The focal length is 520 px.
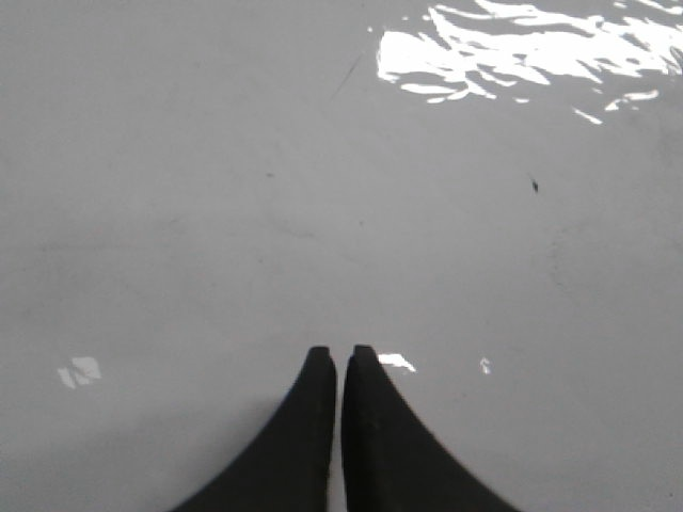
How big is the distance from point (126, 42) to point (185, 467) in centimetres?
12.8

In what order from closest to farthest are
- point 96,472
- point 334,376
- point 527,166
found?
point 334,376 < point 96,472 < point 527,166

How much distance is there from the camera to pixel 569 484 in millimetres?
149

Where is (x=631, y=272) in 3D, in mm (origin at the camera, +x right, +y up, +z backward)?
(89, -12, -162)

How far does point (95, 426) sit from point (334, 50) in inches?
5.17

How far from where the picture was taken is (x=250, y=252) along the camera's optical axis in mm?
157

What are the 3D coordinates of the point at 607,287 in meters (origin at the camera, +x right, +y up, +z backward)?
(0.081, -0.017, -0.161)

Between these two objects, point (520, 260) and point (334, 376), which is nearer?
point (334, 376)

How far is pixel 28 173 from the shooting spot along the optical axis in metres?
0.156

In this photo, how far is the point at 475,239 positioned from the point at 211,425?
0.096 m

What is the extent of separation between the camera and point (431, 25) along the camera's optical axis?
169 mm

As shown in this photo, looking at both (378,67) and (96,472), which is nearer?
(96,472)

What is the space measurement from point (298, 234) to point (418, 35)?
0.074 meters

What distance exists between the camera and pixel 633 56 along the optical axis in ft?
0.561

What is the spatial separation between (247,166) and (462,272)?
73mm

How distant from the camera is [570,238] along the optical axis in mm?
163

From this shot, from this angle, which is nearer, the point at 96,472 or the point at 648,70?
the point at 96,472

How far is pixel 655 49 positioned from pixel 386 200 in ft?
0.334

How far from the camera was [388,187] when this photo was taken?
0.161 m

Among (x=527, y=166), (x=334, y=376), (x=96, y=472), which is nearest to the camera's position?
(x=334, y=376)

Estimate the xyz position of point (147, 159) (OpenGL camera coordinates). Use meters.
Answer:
(-0.059, 0.022, -0.158)

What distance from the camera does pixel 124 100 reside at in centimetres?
16.1

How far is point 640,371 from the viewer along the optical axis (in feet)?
0.517
